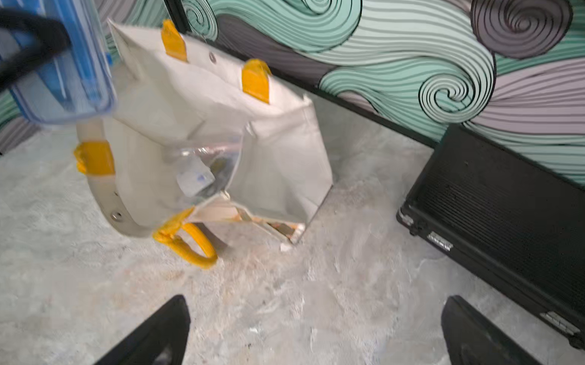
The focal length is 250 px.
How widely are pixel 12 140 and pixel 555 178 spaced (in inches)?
40.17

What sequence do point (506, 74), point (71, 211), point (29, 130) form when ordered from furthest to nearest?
1. point (29, 130)
2. point (71, 211)
3. point (506, 74)

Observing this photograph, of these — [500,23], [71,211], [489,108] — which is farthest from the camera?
[71,211]

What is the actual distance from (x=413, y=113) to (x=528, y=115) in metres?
0.183

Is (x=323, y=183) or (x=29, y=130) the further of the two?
(x=29, y=130)

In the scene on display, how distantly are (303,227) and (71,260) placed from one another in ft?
1.206

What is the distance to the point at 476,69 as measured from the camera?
38.3 centimetres

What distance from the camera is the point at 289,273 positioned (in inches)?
15.83

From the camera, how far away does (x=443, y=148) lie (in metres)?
0.429

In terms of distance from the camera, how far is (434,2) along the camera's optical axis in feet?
1.168

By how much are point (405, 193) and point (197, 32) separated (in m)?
0.699

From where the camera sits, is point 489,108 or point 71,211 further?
point 71,211

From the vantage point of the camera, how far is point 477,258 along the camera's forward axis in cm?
34.1

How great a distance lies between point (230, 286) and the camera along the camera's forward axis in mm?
398

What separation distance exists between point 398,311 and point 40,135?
0.757 m

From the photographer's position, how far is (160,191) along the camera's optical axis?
0.391 m

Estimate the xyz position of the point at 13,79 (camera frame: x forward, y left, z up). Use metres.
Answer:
(0.155, 0.158, 0.055)

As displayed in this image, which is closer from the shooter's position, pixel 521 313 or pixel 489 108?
pixel 521 313

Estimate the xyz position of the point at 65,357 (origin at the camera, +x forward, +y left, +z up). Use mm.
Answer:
(368, 294, -211)

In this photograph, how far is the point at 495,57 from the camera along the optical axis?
14.03 inches

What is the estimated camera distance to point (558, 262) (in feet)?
1.063

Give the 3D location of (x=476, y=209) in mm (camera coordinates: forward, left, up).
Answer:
(368, -280, -37)

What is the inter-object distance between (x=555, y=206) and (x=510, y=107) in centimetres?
15.9
